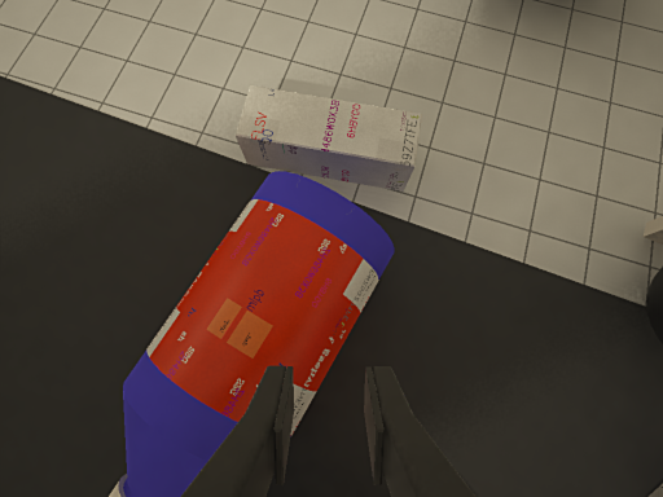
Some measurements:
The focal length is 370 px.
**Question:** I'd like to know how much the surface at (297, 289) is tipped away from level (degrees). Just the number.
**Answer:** 17

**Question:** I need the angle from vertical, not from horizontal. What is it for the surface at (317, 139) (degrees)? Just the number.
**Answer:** 90

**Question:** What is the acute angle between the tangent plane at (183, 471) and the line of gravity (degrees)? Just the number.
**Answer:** 50

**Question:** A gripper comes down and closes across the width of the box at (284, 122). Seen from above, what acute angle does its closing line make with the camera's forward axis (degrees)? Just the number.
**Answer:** 11

